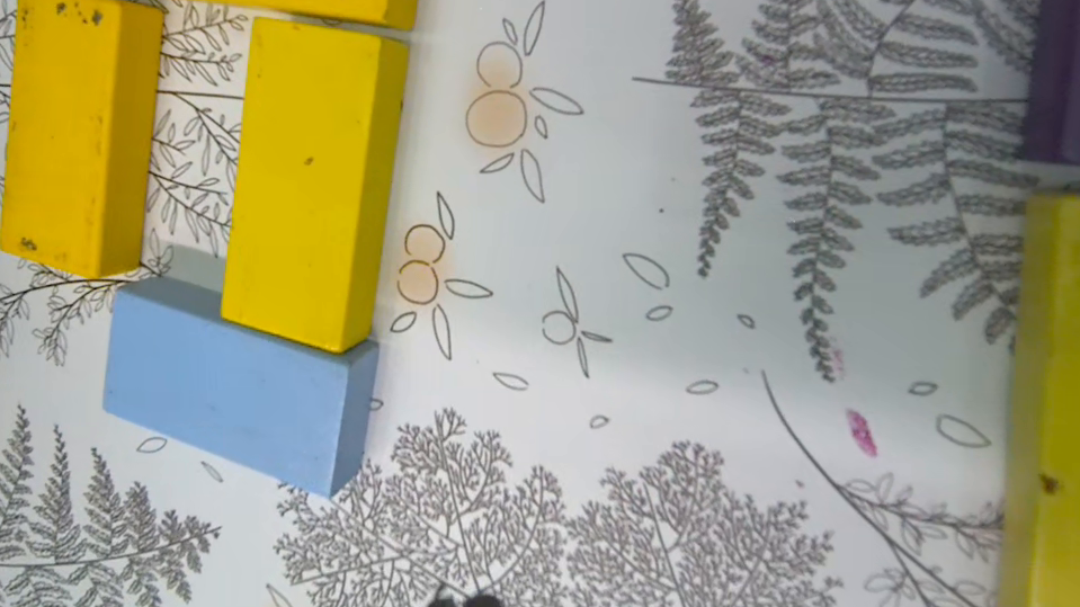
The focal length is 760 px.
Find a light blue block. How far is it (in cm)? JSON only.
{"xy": [234, 391], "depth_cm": 16.4}
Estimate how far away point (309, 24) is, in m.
0.152
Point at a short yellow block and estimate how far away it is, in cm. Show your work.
Location: (324, 77)
Opposite edges: (290, 339), (332, 30)
Size in pixels = sqrt((332 - 290)^2 + (339 - 30)^2) = 312 px
Physical size ≈ 6.0 cm
Distance from the camera = focal length * physical size / size in pixels = 760 * 6.0 / 312 = 14.6 cm
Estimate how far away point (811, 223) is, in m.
0.139
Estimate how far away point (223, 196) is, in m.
0.179
